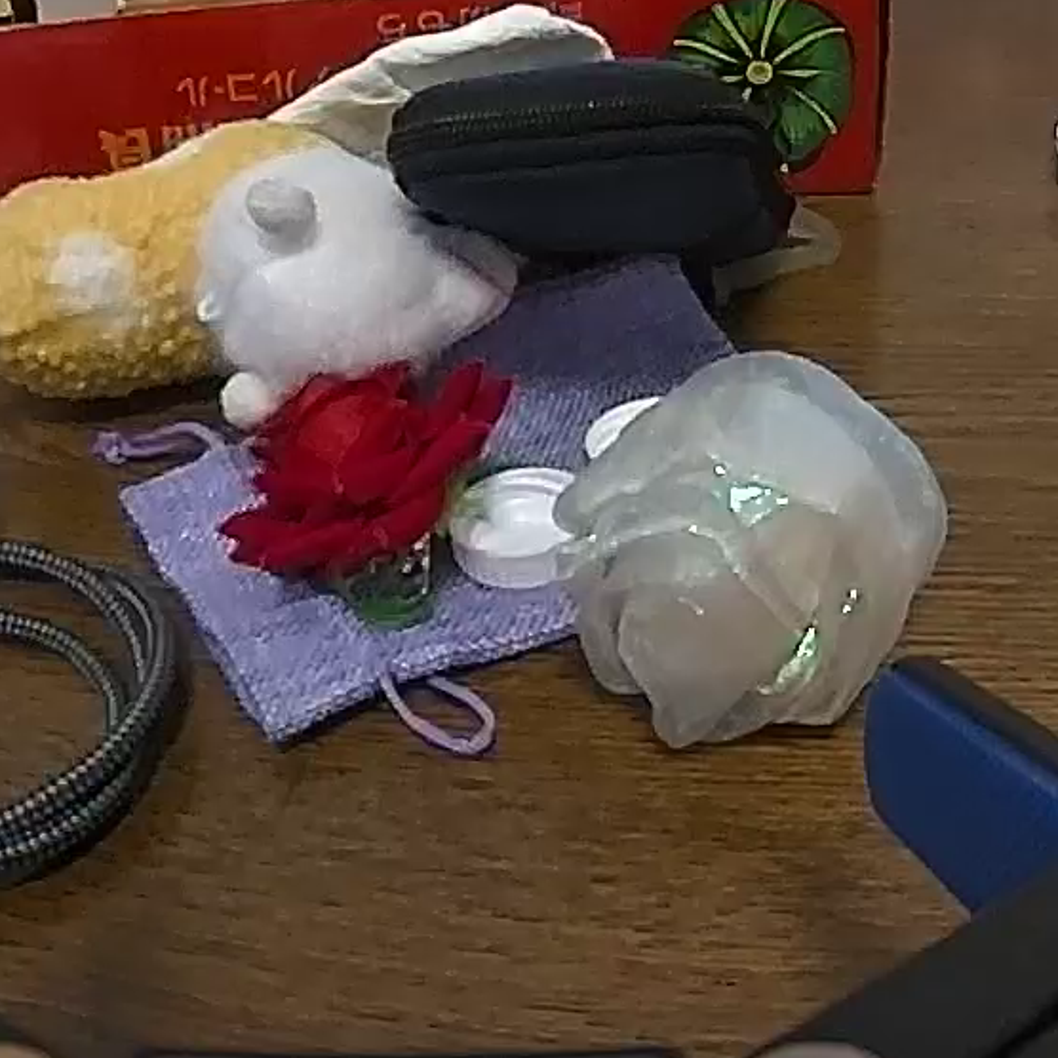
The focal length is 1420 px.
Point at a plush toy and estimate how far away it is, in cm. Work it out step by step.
Position in the image: (236, 273)
Edges: (300, 148), (380, 368)
Apparent size = sqrt((380 - 300)^2 + (368 - 148)^2) = 234 px
Actual size ≈ 4.8 cm
Depth = focal length * actual size / apparent size = 1420 * 4.8 / 234 = 29.1 cm
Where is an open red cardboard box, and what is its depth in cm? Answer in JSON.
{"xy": [202, 48], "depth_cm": 40.5}
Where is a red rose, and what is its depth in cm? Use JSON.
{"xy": [360, 463], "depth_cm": 25.8}
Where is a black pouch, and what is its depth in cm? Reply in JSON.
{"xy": [588, 158], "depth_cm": 26.2}
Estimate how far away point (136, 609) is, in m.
0.266
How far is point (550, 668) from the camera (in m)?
0.254
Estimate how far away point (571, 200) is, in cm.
27.2
